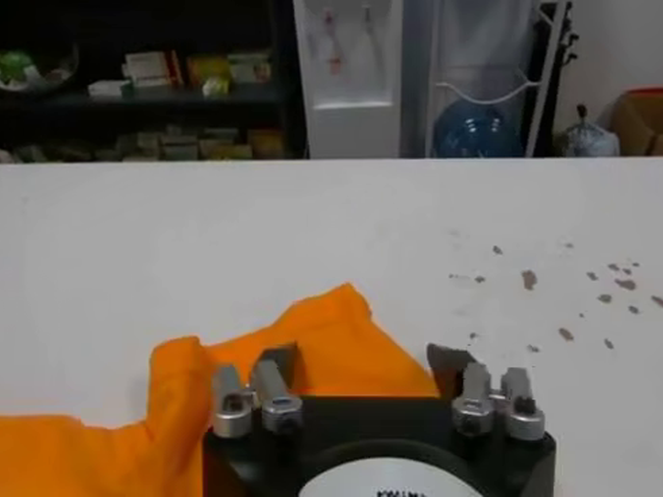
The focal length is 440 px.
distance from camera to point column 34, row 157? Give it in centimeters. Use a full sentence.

In this image, the depth of point column 34, row 157 is roughly 181 cm.

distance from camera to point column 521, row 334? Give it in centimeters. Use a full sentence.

In this image, the depth of point column 521, row 334 is roughly 23 cm.

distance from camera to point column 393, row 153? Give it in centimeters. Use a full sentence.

In this image, the depth of point column 393, row 153 is roughly 146 cm.

